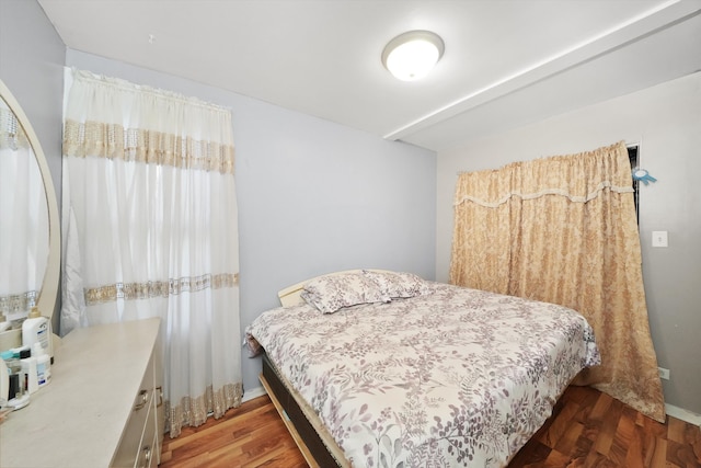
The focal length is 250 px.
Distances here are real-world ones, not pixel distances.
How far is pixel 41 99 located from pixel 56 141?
0.24 meters

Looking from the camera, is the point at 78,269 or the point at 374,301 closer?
the point at 78,269

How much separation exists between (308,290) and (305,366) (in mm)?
948

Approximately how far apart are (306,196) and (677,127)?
2910 millimetres

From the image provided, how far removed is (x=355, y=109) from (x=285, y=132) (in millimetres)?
676

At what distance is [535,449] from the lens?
1510mm

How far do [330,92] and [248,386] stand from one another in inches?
98.3

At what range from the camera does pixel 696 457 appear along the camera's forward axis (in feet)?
4.73

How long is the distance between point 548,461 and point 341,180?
2.55 metres

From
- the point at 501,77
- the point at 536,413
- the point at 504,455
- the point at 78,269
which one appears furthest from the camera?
the point at 501,77

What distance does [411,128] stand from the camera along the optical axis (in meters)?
2.62

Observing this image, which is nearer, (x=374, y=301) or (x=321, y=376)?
(x=321, y=376)

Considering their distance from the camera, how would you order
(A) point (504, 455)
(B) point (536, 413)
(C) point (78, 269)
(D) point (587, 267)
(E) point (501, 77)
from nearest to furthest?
(A) point (504, 455) → (B) point (536, 413) → (C) point (78, 269) → (E) point (501, 77) → (D) point (587, 267)

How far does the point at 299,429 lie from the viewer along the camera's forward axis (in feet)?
4.49

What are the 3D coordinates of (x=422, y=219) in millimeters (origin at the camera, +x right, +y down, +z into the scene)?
(971, -193, 3324)

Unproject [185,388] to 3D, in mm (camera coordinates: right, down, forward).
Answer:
(-1147, 1075, 1709)

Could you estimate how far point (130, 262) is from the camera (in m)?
1.55

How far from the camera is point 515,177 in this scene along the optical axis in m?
2.62

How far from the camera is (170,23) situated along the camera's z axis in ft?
4.38

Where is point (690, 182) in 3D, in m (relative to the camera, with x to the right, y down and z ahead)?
(2.45, -0.37, 1.77)

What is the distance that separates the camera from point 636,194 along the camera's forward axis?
2008 millimetres

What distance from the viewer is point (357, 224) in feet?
8.91

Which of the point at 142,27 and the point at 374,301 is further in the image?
the point at 374,301
